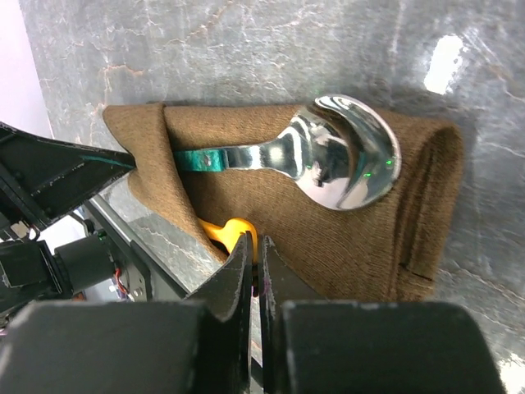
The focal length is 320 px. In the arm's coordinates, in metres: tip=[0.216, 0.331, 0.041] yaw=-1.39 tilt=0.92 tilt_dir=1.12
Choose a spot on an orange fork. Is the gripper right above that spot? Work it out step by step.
Orange fork: at (223, 229)
Going straight down, the gripper lands at: (298, 223)
Error right in the picture ≈ -0.027 m
Error up in the picture ≈ -0.003 m
Picture right, in the arm's axes = (cos(yaw), sin(yaw)) = (cos(-1.39), sin(-1.39)) = (0.180, -0.984)
Picture up, in the arm's axes = (-sin(yaw), cos(yaw)) = (0.984, 0.180)
Move = error right * picture right + error up * picture up = -0.027 * (0.180, -0.984) + (-0.003) * (0.984, 0.180) = (-0.008, 0.026) m
Target = tip + move = (0.216, 0.331) + (-0.008, 0.026) = (0.208, 0.357) m
Length of the move = sqrt((-0.008)^2 + 0.026^2) = 0.027 m
Lined up (within 0.02 m)? 0.027 >= 0.02, so no
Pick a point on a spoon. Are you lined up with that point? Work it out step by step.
Spoon: at (344, 157)
Going straight down, the gripper lands at: (298, 223)
Error right in the picture ≈ 0.042 m
Error up in the picture ≈ 0.048 m
Picture right, in the arm's axes = (cos(yaw), sin(yaw)) = (cos(-1.39), sin(-1.39)) = (0.180, -0.984)
Picture up, in the arm's axes = (-sin(yaw), cos(yaw)) = (0.984, 0.180)
Move = error right * picture right + error up * picture up = 0.042 * (0.180, -0.984) + 0.048 * (0.984, 0.180) = (0.055, -0.033) m
Target = tip + move = (0.216, 0.331) + (0.055, -0.033) = (0.271, 0.298) m
Length of the move = sqrt(0.055^2 + (-0.033)^2) = 0.064 m
Lined up (within 0.02 m)? 0.064 >= 0.02, so no
